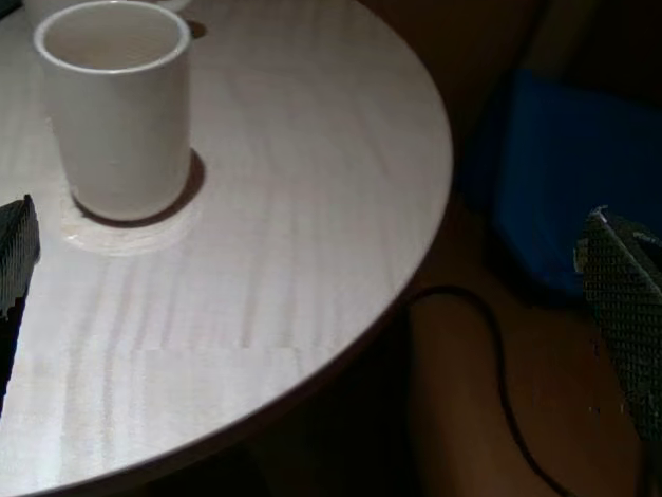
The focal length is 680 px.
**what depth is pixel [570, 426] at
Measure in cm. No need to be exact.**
67 centimetres

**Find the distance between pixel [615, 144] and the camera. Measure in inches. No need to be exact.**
30 inches

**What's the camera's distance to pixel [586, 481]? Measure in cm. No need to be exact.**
63 centimetres

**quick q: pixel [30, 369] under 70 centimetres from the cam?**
Yep

